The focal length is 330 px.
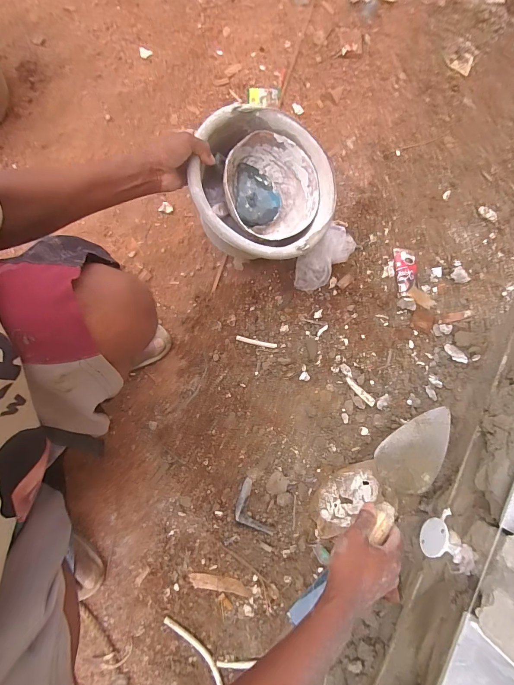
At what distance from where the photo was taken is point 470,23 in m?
0.842

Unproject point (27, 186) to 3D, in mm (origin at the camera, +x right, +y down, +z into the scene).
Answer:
(-277, -188, 404)

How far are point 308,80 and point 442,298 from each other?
619 mm

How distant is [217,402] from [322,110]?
73.4 cm

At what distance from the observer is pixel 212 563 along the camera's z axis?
2.043 feet

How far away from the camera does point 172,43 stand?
2.596 ft

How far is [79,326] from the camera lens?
25.2 centimetres

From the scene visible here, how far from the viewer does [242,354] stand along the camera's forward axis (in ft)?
2.249

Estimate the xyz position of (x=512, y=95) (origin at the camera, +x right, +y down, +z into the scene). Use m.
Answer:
(0.627, -0.606, 0.820)

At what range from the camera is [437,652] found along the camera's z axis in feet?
1.525

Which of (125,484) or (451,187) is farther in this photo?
(451,187)

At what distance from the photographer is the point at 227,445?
25.64 inches

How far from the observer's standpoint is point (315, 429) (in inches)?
26.35

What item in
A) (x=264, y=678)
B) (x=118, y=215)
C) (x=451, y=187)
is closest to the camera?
(x=264, y=678)

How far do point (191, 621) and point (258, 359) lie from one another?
0.494 metres

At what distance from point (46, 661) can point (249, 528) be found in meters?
0.404

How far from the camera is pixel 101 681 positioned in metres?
0.586

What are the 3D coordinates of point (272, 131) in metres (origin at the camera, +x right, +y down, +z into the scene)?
(0.028, -0.373, 0.591)

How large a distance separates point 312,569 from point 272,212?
0.668 meters

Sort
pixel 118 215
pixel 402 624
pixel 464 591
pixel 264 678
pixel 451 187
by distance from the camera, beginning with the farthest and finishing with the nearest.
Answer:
1. pixel 451 187
2. pixel 118 215
3. pixel 402 624
4. pixel 464 591
5. pixel 264 678

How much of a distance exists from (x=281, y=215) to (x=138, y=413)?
18.58 inches

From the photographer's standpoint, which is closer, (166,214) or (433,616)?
(433,616)

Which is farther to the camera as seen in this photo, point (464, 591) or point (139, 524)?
point (139, 524)
